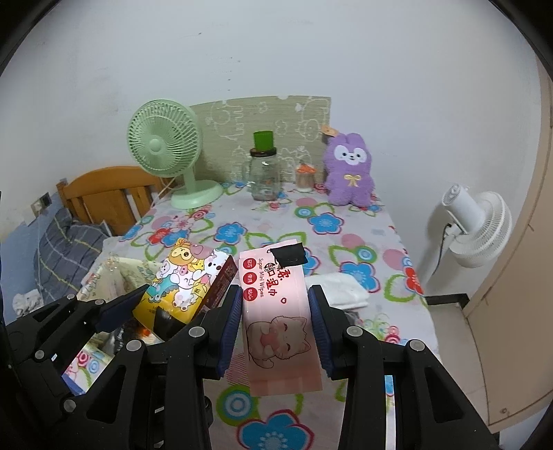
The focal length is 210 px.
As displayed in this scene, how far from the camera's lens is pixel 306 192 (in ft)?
2.04

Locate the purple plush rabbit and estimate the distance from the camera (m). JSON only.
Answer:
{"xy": [349, 173], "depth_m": 0.520}

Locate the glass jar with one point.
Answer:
(264,178)

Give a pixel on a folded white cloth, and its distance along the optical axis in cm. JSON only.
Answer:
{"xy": [340, 289], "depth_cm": 28.5}

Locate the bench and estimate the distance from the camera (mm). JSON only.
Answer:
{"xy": [242, 222], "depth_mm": 511}

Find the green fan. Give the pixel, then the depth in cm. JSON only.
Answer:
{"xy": [166, 152], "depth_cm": 44.1}

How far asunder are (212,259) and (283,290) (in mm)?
56

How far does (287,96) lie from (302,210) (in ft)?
1.15

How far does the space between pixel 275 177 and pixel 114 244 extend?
61.7 cm

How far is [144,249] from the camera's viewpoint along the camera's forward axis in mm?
445

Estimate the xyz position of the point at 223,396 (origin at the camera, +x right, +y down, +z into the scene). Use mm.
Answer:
(-63, 198, 206)

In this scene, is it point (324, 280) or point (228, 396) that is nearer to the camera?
point (228, 396)

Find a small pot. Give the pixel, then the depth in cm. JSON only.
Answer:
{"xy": [305, 177], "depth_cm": 59.1}

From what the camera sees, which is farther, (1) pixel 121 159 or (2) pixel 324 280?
(1) pixel 121 159

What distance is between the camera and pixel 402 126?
0.52 meters

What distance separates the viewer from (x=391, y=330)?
0.864 feet

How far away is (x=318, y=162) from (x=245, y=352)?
638 millimetres

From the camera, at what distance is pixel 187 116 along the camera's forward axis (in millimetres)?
407

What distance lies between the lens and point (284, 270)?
126mm

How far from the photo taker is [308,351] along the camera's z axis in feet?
0.33

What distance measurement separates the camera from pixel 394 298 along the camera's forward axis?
0.31 metres

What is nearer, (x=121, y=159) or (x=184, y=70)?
(x=184, y=70)

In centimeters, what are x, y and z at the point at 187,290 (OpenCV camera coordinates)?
(-5.7, 3.5, 13.0)
